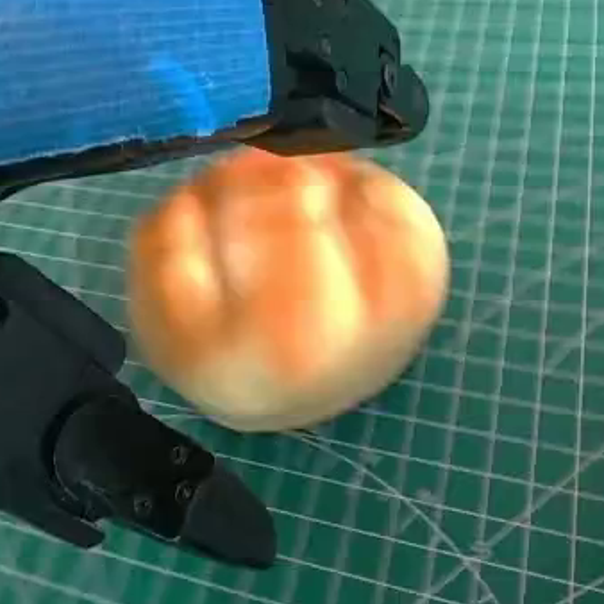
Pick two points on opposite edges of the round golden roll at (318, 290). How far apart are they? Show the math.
Actual size ≈ 7.3 cm
Endpoints: (125, 290), (447, 290)
Apparent size = 447 − 125 = 322 px
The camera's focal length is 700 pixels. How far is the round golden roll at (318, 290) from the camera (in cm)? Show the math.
Depth = focal length × actual size / apparent size = 700 × 7.3 / 322 = 15.9 cm
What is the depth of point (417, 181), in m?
0.222
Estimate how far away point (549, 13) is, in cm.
26.3
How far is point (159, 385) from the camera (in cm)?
19.0
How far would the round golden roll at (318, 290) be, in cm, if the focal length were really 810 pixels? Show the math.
Depth = focal length × actual size / apparent size = 810 × 7.3 / 322 = 18.4 cm
